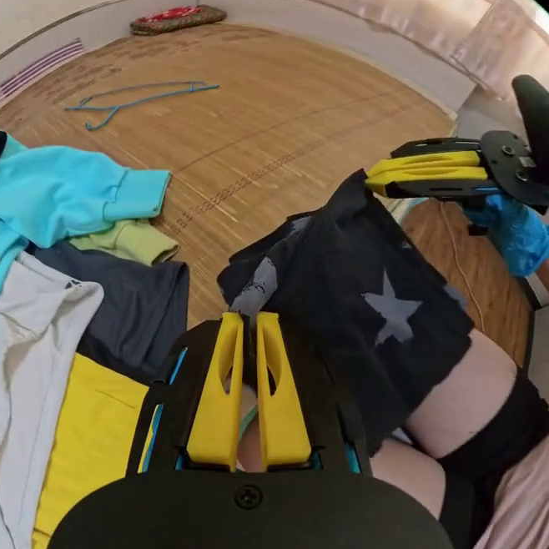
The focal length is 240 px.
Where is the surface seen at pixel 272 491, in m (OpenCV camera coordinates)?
(0.000, 0.049, 0.039)

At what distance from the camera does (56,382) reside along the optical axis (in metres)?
0.14

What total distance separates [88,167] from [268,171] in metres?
0.27

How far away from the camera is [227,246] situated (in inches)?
10.69

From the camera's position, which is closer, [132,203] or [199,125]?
[132,203]

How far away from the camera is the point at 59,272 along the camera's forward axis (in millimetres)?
198

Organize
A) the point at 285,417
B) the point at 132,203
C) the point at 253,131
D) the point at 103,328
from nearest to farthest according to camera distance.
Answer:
the point at 285,417
the point at 103,328
the point at 132,203
the point at 253,131

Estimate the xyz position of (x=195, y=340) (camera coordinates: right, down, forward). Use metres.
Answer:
(-0.034, 0.028, 0.093)

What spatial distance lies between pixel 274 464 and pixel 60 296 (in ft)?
0.79

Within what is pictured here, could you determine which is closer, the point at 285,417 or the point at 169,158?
the point at 285,417

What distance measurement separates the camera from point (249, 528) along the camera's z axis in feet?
0.10

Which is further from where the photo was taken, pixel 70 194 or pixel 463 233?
pixel 463 233

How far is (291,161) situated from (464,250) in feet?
4.44

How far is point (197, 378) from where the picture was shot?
0.08 m

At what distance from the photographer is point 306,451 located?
0.178 feet

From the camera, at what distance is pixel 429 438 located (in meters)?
0.21

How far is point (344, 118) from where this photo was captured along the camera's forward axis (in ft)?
1.60

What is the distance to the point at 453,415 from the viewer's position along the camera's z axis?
0.649 ft

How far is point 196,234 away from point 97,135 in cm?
36.8

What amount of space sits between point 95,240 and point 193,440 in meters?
0.28

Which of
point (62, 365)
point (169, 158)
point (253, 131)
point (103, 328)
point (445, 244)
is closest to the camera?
point (62, 365)

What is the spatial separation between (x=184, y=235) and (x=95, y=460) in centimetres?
26.1

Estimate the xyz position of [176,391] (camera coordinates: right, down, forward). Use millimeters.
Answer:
(-34, 39, 69)
